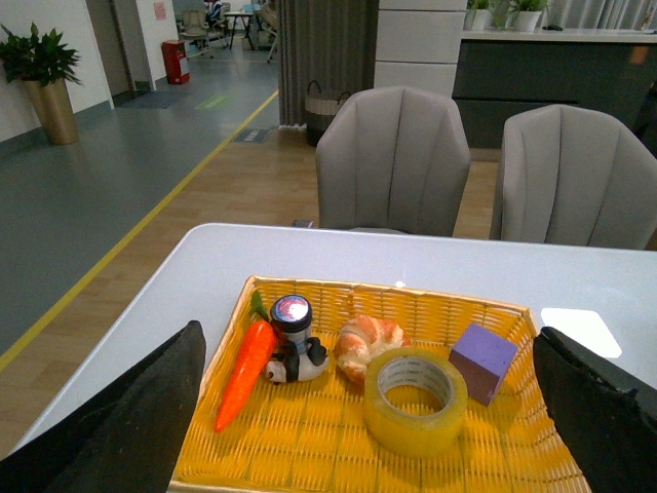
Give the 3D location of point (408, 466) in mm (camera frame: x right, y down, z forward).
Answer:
(81, 215, 408)

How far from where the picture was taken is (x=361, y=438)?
1.425ft

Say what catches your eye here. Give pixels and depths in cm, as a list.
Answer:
- tape (415, 403): 47.3 cm
- yellow tray (257, 451): 41.8 cm

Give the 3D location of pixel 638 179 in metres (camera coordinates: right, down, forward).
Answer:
(0.742, -0.174, 0.970)

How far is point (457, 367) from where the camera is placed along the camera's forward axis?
0.468 meters

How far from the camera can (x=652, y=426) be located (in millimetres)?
67

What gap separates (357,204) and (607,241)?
2.115 feet

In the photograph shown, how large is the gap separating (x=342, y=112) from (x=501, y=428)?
0.798m

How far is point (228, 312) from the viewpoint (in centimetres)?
62.7

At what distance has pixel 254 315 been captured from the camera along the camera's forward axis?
0.541 metres

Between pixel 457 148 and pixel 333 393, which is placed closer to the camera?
pixel 333 393

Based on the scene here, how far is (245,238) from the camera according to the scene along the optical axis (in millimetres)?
831

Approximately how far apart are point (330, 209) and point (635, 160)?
0.743 meters

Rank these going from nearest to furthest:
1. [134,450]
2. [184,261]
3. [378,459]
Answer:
[134,450], [378,459], [184,261]

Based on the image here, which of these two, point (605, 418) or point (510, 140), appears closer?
point (605, 418)

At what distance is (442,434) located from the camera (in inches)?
15.66

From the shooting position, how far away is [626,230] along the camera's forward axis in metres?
1.021

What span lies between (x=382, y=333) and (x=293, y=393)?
129 millimetres
